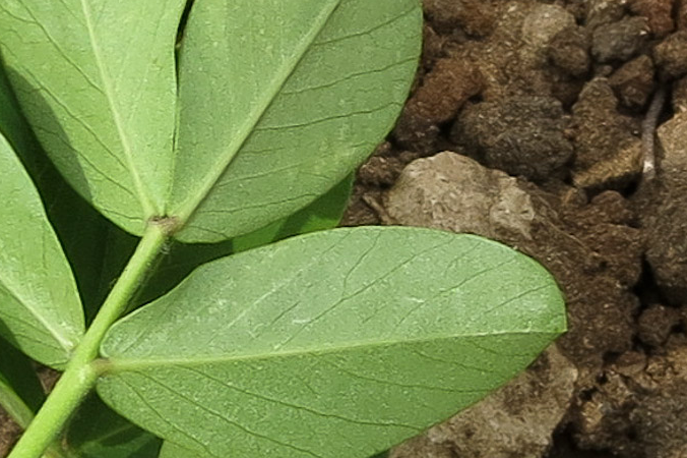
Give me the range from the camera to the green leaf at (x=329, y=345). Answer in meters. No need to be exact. 0.24 m.
